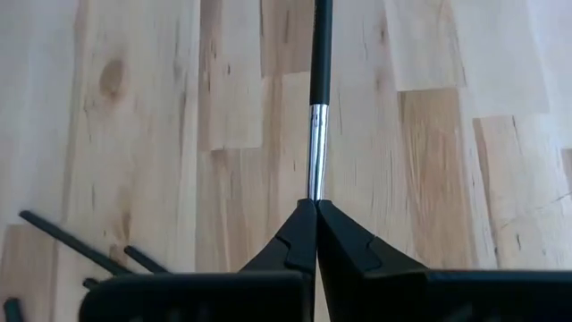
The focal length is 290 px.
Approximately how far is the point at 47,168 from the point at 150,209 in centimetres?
8.3

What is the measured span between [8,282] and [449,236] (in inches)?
10.84

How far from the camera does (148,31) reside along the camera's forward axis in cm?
21.3

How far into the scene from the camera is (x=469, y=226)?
16.6 centimetres

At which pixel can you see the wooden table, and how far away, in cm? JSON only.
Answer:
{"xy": [135, 134], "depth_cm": 19.7}

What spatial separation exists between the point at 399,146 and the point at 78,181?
0.213m

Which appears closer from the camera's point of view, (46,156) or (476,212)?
(476,212)

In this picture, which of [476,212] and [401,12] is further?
[401,12]

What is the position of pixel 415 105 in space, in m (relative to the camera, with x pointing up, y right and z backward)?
(0.035, 0.078, -0.183)

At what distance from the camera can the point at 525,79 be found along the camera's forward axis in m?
0.180

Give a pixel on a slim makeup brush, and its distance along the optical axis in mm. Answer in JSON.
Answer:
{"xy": [319, 99], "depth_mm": 114}

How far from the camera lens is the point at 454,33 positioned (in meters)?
0.190

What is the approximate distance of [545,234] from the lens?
16.2 cm

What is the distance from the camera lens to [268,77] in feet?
0.645

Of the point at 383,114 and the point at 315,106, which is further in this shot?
the point at 383,114

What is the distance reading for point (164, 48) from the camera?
0.209 meters

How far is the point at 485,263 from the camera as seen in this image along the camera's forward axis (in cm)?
16.2

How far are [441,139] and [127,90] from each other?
214mm

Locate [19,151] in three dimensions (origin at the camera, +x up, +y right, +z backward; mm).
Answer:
(7, -192, -203)
